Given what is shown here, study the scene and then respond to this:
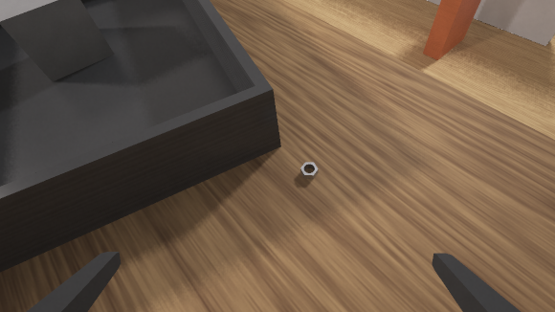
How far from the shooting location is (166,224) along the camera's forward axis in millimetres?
185

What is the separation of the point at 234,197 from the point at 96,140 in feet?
0.385

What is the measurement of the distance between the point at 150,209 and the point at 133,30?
0.678 ft

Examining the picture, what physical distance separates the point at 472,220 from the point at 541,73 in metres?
1.633

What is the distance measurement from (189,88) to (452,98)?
0.202 meters

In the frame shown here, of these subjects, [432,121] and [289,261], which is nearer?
[289,261]

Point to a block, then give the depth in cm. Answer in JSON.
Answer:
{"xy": [51, 25], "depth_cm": 24.3}

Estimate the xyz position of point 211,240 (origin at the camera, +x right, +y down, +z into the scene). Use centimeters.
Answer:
(-3.7, 4.8, 17.6)

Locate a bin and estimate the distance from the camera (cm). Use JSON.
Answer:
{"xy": [107, 110], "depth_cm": 24.2}

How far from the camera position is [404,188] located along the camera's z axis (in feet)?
0.601

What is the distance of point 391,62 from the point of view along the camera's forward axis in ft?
0.814

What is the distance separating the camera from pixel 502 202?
172mm

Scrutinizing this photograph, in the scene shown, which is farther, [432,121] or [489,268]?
[432,121]

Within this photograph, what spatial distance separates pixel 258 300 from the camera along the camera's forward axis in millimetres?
156

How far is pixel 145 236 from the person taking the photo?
0.595 feet

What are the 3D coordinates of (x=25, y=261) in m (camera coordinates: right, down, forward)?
(-0.145, 0.061, 0.180)

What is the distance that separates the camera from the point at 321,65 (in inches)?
10.00

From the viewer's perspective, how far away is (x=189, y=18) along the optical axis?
0.309 metres

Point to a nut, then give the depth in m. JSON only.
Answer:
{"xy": [306, 167], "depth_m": 0.195}
